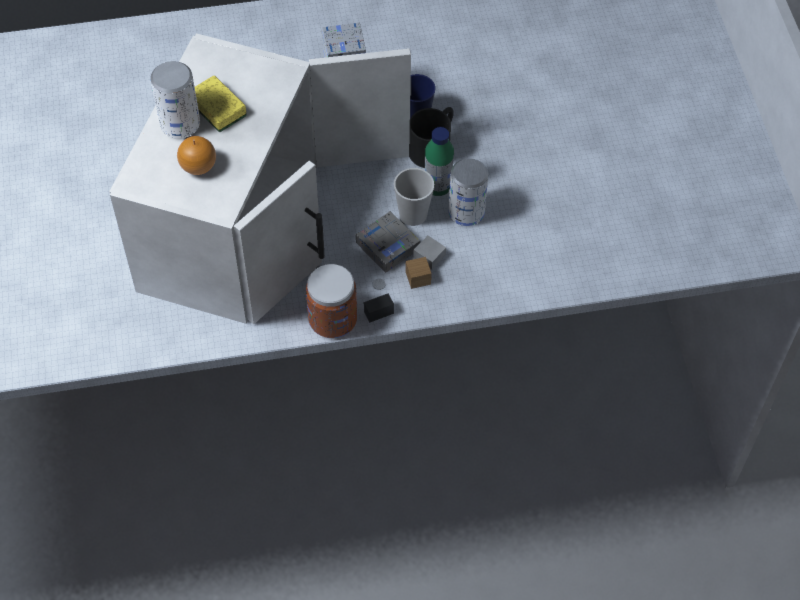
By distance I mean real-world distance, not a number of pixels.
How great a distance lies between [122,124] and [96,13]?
10.83 inches

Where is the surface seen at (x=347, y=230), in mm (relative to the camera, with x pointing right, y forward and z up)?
(-95, 2654, 126)

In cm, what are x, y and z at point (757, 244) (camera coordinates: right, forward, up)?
(64.4, 264.5, 10.0)

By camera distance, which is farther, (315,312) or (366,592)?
(366,592)

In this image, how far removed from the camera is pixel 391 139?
8.826ft

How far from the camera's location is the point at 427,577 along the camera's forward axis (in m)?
3.246

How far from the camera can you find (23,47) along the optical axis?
2.883 metres

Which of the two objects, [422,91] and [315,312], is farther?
[422,91]

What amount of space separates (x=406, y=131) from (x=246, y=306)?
453 mm

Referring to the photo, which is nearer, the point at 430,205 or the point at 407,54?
the point at 407,54

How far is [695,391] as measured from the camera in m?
3.493

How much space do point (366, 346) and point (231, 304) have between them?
108.1cm

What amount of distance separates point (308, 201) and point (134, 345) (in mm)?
399

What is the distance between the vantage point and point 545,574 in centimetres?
325.2

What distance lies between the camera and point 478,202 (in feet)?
8.541

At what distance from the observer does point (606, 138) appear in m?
2.772

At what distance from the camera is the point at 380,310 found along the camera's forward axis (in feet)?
8.306

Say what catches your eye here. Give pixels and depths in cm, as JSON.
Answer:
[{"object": "sponge", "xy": [219, 104], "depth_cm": 240.5}, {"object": "jar", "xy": [331, 301], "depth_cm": 243.6}]
